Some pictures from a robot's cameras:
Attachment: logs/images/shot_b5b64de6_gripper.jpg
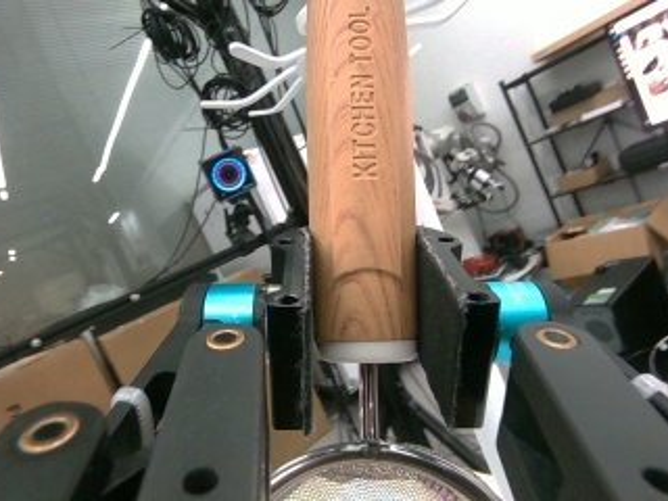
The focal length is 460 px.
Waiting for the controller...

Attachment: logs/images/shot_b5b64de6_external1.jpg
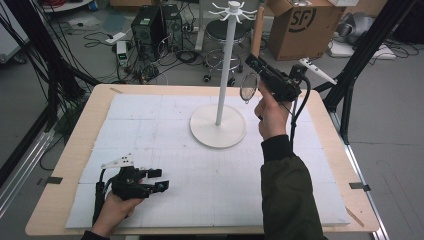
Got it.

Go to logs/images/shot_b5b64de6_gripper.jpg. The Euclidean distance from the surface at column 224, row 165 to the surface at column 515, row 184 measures 2.3 metres.
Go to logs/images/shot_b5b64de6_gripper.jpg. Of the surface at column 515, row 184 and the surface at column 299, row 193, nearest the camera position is the surface at column 299, row 193.
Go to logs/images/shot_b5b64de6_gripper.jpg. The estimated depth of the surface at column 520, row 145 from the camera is 2.9 metres.
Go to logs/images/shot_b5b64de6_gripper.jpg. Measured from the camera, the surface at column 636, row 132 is 2.4 metres away.
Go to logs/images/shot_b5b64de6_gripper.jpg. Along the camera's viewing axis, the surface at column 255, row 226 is 1.4 metres out.
